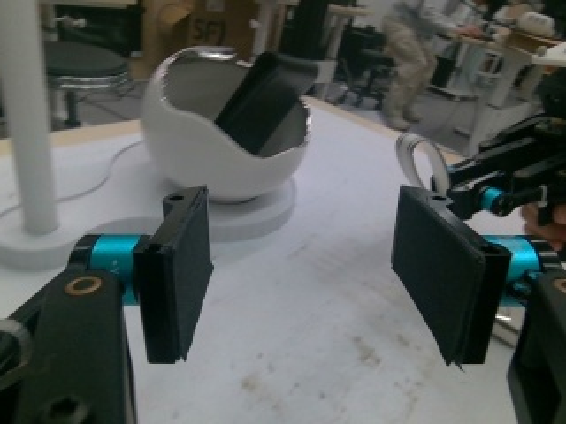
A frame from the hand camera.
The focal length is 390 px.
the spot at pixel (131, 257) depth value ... 7.9 centimetres
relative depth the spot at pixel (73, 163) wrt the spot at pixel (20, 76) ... 14.3 centimetres
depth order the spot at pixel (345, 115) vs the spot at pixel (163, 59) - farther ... the spot at pixel (163, 59)
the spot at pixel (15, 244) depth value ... 22.3 centimetres
